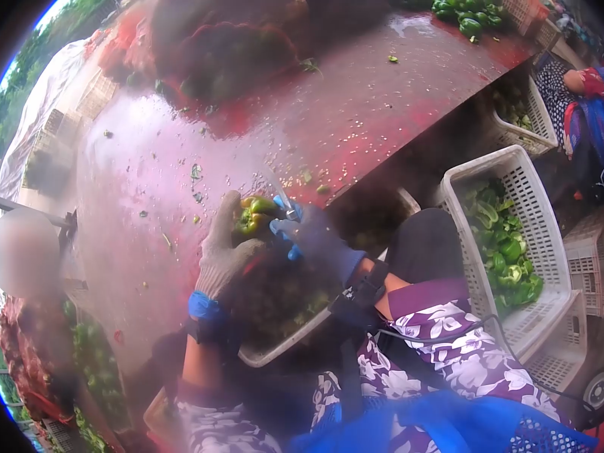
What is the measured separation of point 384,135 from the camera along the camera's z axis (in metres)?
0.410

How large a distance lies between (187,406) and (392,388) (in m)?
0.324

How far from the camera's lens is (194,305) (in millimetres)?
285

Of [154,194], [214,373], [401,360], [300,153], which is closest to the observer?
[214,373]

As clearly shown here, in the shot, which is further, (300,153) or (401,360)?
(300,153)

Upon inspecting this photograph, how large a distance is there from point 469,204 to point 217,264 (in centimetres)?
62.1

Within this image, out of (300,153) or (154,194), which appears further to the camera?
(154,194)

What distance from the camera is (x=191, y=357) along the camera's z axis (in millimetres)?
265

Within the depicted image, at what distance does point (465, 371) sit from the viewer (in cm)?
18.1

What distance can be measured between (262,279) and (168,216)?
0.279m

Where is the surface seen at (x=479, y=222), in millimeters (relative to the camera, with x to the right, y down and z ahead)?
(498, -19, 515)

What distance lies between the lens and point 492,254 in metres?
0.498

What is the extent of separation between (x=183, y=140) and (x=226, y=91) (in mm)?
173

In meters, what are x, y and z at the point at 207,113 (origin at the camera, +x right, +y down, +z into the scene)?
(-0.253, -0.301, 0.529)

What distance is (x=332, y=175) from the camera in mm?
415

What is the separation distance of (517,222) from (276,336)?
806 millimetres

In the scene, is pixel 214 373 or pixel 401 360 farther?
pixel 401 360

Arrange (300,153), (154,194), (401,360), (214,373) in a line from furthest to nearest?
(154,194) → (300,153) → (401,360) → (214,373)

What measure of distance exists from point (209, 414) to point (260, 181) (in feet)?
1.361

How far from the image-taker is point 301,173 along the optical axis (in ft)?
1.411

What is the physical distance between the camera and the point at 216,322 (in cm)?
28.7

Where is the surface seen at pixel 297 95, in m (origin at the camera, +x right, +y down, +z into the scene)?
(-0.016, -0.307, 0.483)

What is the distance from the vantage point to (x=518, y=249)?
47.5 centimetres
